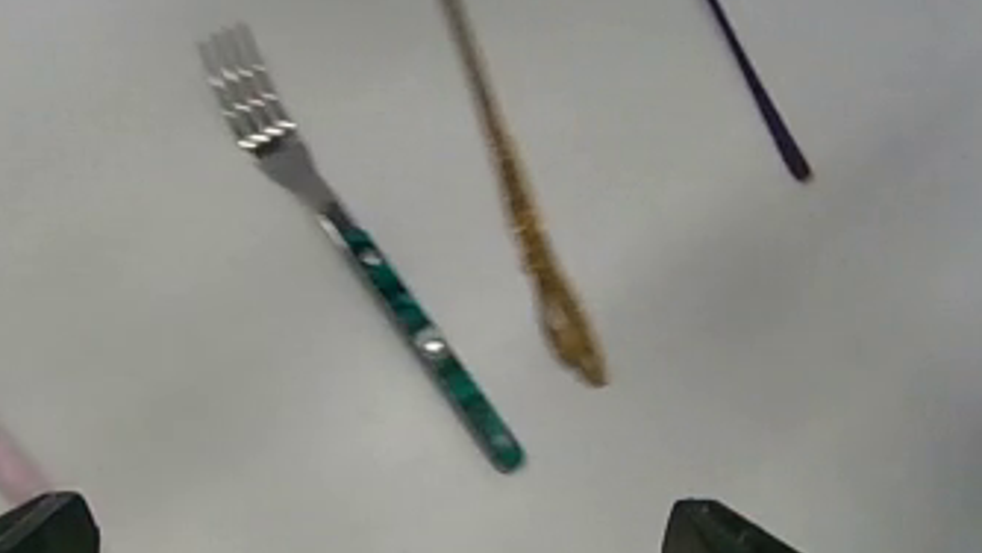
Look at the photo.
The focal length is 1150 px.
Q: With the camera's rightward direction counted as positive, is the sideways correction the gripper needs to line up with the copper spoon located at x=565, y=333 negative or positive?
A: Positive
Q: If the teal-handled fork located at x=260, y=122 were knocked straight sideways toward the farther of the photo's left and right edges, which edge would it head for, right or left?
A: Right
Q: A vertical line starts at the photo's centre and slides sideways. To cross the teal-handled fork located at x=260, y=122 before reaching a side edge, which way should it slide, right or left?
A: Left
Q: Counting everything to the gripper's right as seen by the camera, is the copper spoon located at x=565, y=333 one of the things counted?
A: Yes
